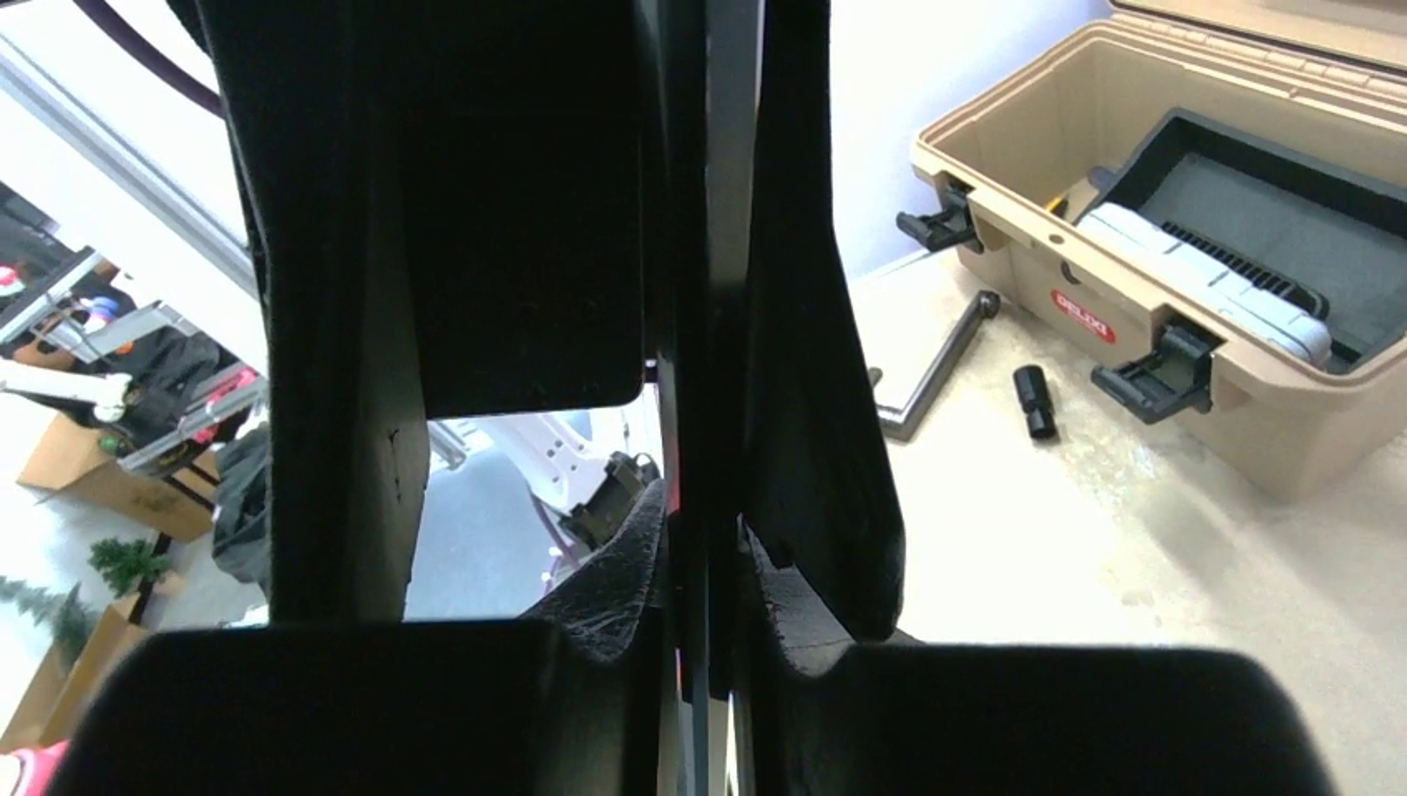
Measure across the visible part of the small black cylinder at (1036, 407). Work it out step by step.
Actual size ≈ 7.2 cm
Opposite edges: (1024, 366), (1046, 438)
Size in the image = sqrt((1046 - 1024)^2 + (438 - 366)^2) = 75 px
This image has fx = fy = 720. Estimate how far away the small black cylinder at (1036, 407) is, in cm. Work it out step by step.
Distance = focal length * actual size / size in the image = 720 * 7.2 / 75 = 69.1 cm
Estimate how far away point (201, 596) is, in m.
2.39
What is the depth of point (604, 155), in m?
0.12
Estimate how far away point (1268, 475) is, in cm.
52.9
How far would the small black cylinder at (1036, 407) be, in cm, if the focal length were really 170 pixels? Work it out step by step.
Distance = focal length * actual size / size in the image = 170 * 7.2 / 75 = 16.3 cm
